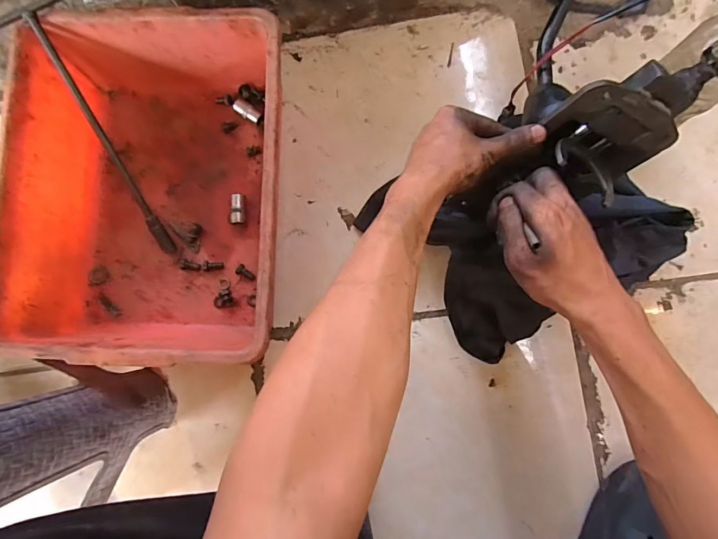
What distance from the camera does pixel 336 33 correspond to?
1.908 feet

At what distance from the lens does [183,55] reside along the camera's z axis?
0.53m

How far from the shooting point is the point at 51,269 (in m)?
0.52

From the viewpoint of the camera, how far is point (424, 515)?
20.72 inches

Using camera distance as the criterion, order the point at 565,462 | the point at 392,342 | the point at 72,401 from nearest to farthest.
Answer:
1. the point at 392,342
2. the point at 72,401
3. the point at 565,462

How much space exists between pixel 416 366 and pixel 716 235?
404mm

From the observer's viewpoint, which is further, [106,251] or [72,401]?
[106,251]

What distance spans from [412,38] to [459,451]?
543mm

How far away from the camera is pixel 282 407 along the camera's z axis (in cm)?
21.5

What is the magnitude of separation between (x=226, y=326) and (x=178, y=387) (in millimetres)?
103

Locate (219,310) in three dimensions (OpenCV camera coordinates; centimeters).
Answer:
(-18.2, 5.4, 55.6)

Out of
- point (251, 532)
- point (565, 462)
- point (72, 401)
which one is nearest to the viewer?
point (251, 532)

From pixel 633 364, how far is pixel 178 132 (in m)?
0.59

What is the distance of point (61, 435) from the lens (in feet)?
1.26

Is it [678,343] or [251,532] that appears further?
[678,343]

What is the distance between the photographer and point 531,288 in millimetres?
338

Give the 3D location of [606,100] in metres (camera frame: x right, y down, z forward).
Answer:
(0.208, -0.142, 0.356)

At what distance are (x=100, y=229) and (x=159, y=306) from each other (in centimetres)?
13.5

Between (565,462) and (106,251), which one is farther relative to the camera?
(106,251)

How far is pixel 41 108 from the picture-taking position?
50.6cm

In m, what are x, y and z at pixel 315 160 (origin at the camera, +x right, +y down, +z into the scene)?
(-0.059, -0.148, 0.576)

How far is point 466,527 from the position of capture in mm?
517

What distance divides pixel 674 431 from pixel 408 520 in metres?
0.35
